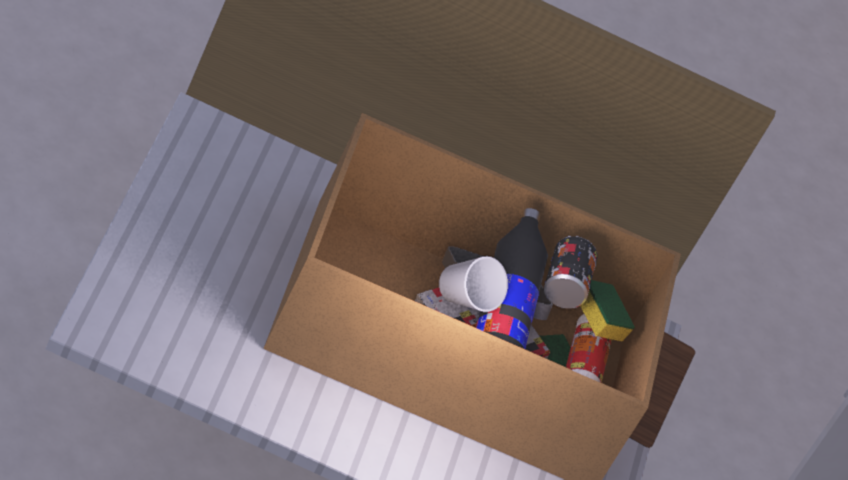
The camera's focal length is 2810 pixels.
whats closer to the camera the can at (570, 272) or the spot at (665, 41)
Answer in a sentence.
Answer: For the can at (570, 272) versus the spot at (665, 41), closer to the camera is the can at (570, 272).
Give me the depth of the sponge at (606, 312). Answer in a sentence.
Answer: Looking through the camera, the sponge at (606, 312) is about 4.75 m away.
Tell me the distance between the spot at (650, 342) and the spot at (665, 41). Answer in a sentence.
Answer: The segment joining the spot at (650, 342) and the spot at (665, 41) has a length of 2.49 m.
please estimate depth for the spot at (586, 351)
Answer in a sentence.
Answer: The z-distance from the camera to the spot at (586, 351) is 4.77 m.
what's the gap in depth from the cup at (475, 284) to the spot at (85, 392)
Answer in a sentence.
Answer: Seen from the camera, the spot at (85, 392) lies further off than the cup at (475, 284) by about 0.88 m.
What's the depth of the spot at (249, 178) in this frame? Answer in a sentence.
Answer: Seen from the camera, the spot at (249, 178) lies at a depth of 4.91 m.
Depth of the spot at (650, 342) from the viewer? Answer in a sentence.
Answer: The estimated depth of the spot at (650, 342) from the camera is 4.70 m.
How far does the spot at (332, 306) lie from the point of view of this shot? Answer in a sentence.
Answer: In this image, the depth of the spot at (332, 306) is roughly 4.54 m.
